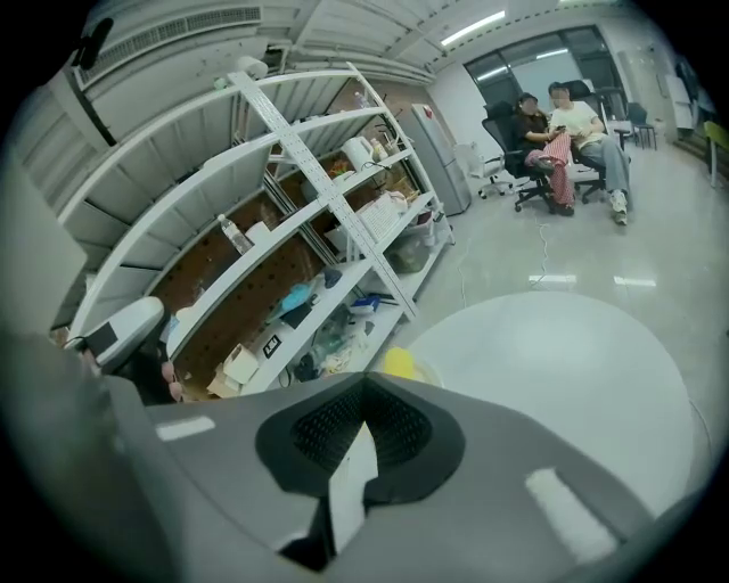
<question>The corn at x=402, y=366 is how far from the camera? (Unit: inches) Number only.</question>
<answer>9.4</answer>
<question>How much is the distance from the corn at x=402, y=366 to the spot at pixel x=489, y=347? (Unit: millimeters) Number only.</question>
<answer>133</answer>
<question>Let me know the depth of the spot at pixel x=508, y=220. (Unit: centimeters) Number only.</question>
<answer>132.0</answer>
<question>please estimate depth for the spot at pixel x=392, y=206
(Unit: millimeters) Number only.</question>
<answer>1086</answer>
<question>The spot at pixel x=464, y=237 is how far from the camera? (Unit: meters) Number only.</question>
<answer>1.558</answer>
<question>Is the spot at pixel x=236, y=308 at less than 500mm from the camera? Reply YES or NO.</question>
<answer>NO</answer>
